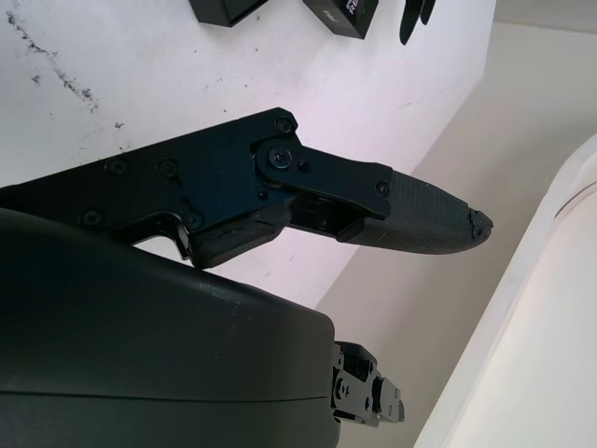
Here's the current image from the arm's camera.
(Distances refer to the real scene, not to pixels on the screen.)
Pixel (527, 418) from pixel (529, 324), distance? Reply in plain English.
Pixel (527, 418) and pixel (529, 324) are 22.1 cm apart.
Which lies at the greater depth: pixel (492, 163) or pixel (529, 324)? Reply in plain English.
Looking at pixel (492, 163) and pixel (529, 324), the one further back is pixel (492, 163).
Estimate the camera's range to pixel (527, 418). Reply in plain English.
Pixel (527, 418) sits 83.2 cm from the camera.
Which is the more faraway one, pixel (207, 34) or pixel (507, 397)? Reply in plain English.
Between pixel (207, 34) and pixel (507, 397), the object deeper in the scene is pixel (507, 397).
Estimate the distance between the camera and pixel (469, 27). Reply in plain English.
The scene depth at pixel (469, 27) is 73.6 cm.
